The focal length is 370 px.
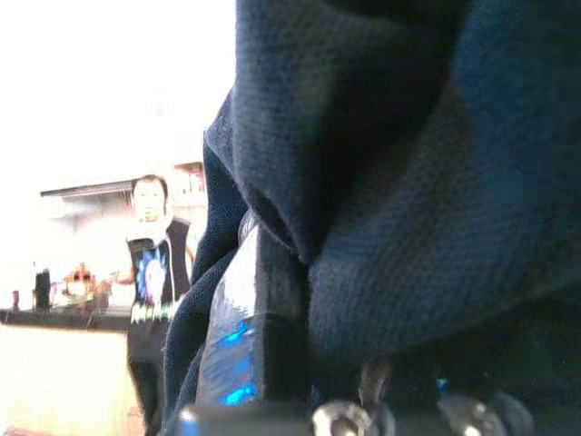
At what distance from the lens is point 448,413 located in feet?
0.201

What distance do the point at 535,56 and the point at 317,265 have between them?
0.042 m

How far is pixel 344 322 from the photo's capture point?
5.6cm

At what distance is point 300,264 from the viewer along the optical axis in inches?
2.40

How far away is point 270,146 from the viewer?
2.09 inches

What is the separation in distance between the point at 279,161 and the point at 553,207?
0.132 feet

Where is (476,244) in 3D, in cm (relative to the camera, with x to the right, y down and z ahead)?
(2.7, 0.4, 5.4)

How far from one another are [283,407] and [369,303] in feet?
0.075

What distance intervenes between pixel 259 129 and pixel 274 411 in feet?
0.145

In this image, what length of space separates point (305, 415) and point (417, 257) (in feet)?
0.104

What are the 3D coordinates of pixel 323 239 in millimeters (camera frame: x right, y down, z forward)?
(5, 4, 56)

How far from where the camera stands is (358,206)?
5.3 centimetres

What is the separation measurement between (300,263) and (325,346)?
0.014 m

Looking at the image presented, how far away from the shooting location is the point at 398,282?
52 mm

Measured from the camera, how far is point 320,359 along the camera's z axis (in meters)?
0.059

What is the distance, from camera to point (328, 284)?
55 mm

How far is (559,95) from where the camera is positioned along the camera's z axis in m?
0.049

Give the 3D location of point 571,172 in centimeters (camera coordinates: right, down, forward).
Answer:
(3.9, -0.6, 5.1)
